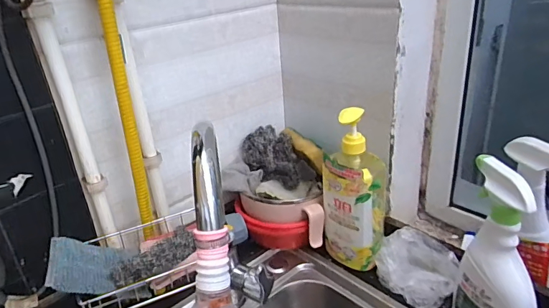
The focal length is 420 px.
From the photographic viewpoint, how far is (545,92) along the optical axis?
107.2 cm

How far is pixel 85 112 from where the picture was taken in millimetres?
577

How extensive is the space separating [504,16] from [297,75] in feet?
2.46

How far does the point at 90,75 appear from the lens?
569mm

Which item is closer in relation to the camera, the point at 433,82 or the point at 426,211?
the point at 433,82

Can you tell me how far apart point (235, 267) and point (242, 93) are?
31.8 cm

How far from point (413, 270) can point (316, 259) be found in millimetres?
156

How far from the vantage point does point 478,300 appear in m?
0.52

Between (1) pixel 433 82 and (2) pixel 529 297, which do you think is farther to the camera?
(1) pixel 433 82

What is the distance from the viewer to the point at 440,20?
65.1 centimetres

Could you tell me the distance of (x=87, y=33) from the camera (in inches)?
21.78

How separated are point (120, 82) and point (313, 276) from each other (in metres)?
0.42

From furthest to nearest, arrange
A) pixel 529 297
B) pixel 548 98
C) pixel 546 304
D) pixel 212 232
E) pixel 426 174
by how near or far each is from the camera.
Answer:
pixel 548 98 → pixel 426 174 → pixel 546 304 → pixel 529 297 → pixel 212 232

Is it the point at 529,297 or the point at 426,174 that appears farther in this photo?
the point at 426,174

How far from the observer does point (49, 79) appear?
530mm

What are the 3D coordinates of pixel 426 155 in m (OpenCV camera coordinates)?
(0.278, 0.003, 0.763)

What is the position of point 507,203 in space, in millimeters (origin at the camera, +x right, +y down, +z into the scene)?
(256, 55, 462)

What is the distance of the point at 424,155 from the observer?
30.06 inches

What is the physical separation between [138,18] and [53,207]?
0.29m

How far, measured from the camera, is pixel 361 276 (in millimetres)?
672

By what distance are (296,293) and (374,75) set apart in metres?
0.37

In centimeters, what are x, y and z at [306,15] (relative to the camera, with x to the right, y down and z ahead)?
(5.4, -23.4, 70.2)

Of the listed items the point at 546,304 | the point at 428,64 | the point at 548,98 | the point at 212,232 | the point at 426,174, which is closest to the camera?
the point at 212,232
